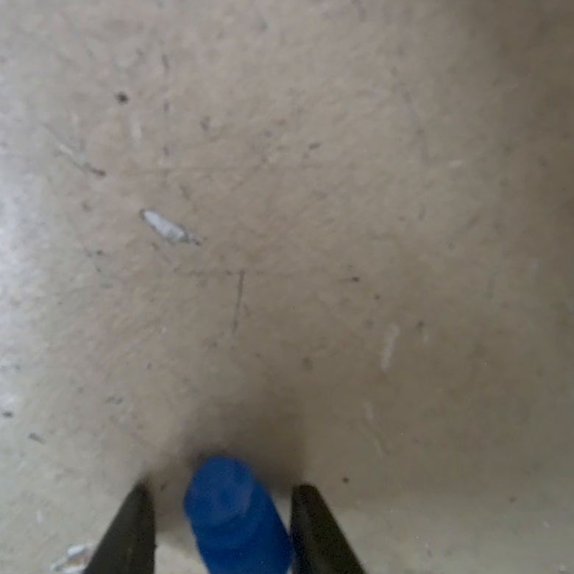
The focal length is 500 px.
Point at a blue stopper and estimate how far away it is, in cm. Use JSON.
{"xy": [235, 522], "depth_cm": 8.3}
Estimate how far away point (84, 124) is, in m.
0.066
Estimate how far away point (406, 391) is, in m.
0.091
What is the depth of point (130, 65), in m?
0.064
